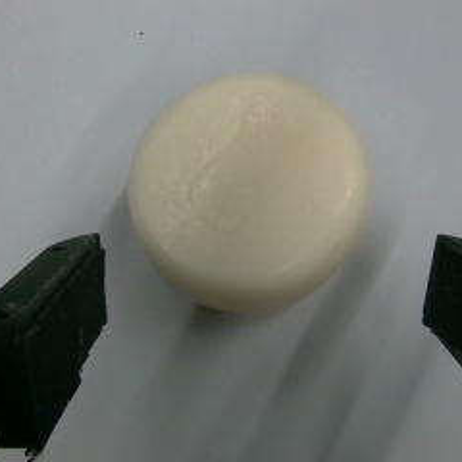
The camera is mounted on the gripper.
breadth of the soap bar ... 6 cm
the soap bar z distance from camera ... 10 cm
